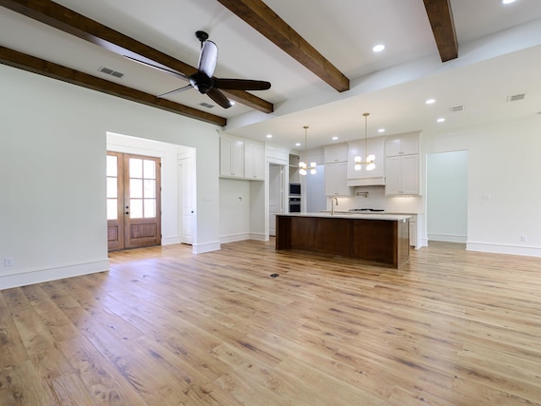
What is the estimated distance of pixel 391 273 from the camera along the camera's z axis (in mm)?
4174

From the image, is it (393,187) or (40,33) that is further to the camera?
(393,187)

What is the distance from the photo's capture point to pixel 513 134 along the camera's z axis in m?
5.42

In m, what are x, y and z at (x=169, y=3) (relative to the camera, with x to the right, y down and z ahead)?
(-1.01, -2.01, 2.65)

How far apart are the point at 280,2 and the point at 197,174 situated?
4165 millimetres

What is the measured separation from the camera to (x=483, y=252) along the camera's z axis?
5691 mm

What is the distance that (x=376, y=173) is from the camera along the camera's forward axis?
688 cm

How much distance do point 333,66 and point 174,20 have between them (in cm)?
216

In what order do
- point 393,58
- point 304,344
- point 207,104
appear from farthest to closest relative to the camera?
point 207,104, point 393,58, point 304,344

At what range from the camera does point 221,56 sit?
11.7 feet

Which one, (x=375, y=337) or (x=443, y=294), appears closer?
(x=375, y=337)

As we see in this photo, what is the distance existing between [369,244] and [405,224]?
0.83 m

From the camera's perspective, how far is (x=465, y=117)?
521cm

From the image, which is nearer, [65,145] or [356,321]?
[356,321]

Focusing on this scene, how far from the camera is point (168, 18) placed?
288 cm

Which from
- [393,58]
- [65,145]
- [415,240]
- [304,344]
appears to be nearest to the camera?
[304,344]

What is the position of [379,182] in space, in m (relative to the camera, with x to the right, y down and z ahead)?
(2.96, -0.56, 6.84)

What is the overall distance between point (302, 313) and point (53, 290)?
11.2 ft

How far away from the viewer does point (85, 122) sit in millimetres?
4432

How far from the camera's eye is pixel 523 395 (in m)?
1.53

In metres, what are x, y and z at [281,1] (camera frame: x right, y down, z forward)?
(0.12, -2.01, 2.58)

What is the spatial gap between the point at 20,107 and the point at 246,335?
14.8ft

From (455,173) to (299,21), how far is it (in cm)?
681
